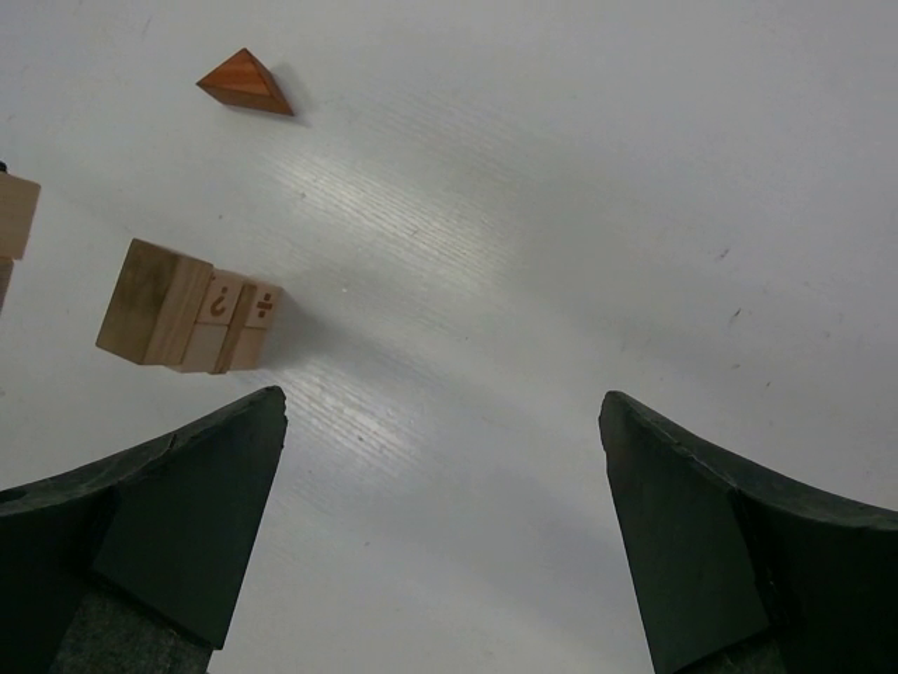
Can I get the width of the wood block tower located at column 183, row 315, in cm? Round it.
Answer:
6 cm.
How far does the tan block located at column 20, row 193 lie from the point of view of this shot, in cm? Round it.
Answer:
20 cm.
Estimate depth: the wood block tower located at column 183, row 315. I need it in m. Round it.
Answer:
0.29 m.
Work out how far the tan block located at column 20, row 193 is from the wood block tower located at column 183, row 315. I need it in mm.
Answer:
101 mm.
